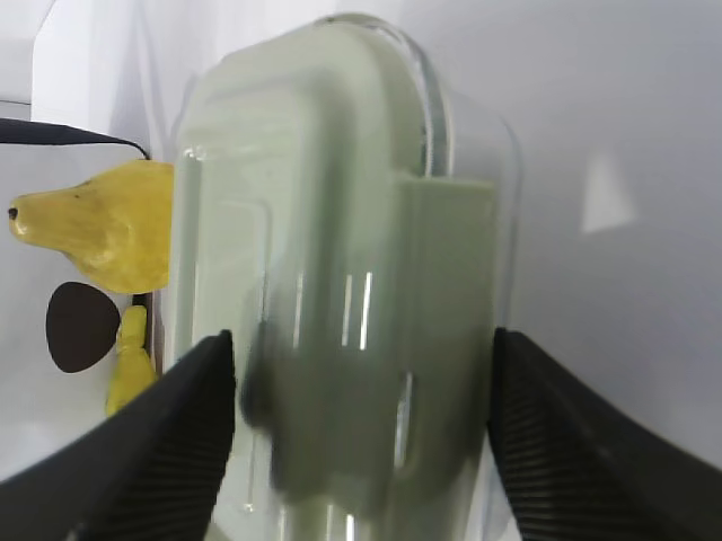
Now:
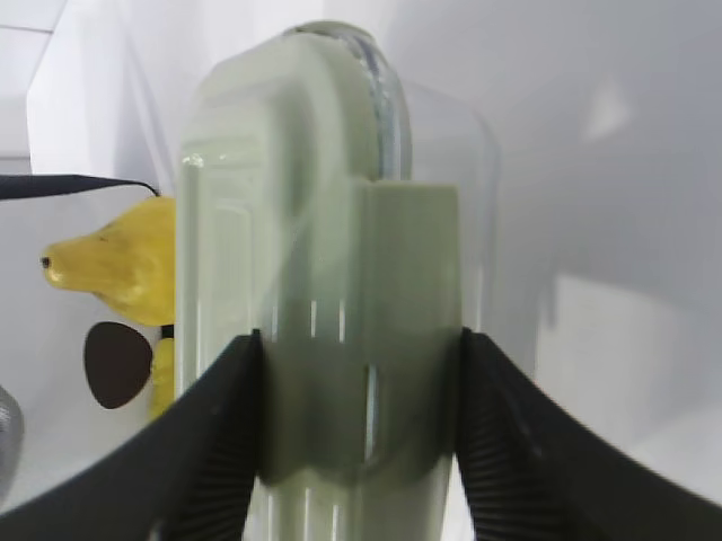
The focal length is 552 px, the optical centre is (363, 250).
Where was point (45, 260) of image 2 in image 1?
[13, 211]
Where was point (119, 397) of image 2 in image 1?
[79, 361]
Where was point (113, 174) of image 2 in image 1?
[107, 129]
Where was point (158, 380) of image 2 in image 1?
[123, 349]
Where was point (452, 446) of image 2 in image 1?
on the gripper
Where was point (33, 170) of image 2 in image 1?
[32, 116]
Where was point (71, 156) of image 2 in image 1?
[69, 107]
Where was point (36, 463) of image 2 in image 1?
out of view
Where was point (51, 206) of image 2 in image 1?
[33, 155]
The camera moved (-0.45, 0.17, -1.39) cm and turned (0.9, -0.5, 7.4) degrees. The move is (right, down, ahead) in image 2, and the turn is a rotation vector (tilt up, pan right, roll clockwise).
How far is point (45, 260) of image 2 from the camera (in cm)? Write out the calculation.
In image 1: (13, 211)
Lens distortion: small
Without the rotation = (13, 211) rotated by (-0.9, 0.5, -7.4) degrees = (18, 265)
Shift in x = 18 - 45 = -27 px
Pixels from centre = 18 - 363 = -345 px
Depth = (focal length * move right - pixels from centre * move ahead) / shift = (552 * (-0.45) - (-345) * (-1.39)) / (-27) = (-248.4 - 479.55) / (-27) = -727.95 / (-27) = 27.0 cm
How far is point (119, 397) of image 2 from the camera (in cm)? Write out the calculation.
In image 1: (79, 361)
Lens distortion: small
Without the rotation = (79, 361) rotated by (-0.9, 0.5, -7.4) degrees = (101, 405)
Shift in x = 101 - 119 = -18 px
Pixels from centre = 101 - 363 = -262 px
Depth = (focal length * move right - pixels from centre * move ahead) / shift = (552 * (-0.45) - (-262) * (-1.39)) / (-18) = (-248.4 - 364.18) / (-18) = -612.58 / (-18) = 34.0 cm
